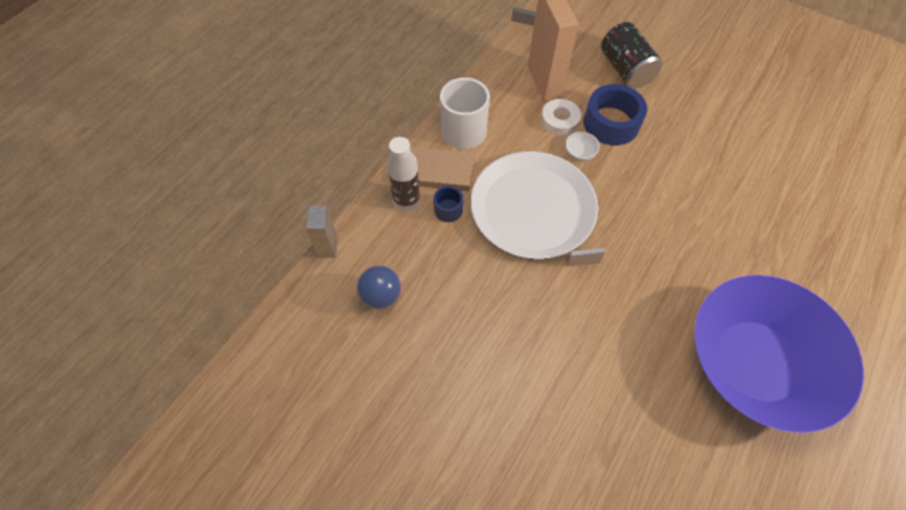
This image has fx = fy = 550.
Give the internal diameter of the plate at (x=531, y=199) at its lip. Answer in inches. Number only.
8.1

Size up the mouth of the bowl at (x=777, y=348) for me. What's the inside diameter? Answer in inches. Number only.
8.8

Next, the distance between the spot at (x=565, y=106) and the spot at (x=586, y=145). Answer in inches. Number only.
3.3

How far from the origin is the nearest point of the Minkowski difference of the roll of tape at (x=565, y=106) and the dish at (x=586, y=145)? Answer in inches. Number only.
0.5

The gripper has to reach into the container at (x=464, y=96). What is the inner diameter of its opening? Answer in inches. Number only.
3.0

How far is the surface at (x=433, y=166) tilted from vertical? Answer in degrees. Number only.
90

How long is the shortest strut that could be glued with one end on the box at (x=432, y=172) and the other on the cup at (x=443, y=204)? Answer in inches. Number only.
0.7

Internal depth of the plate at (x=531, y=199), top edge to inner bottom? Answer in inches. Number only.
0.6

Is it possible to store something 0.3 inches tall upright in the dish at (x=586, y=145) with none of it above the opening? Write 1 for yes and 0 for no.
1

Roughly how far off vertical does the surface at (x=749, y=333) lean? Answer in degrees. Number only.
90

